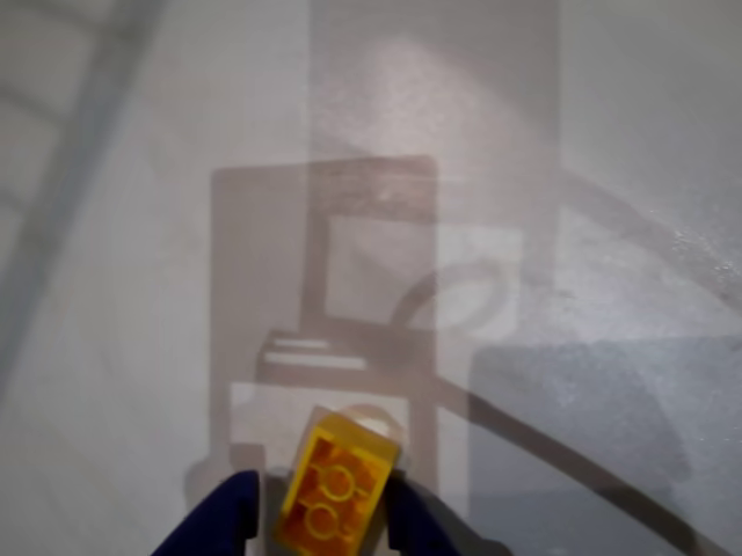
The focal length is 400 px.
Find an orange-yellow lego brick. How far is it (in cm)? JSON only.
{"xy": [346, 462], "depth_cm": 7.5}
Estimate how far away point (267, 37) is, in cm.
8.5
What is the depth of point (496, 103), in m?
0.073
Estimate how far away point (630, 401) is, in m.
0.070
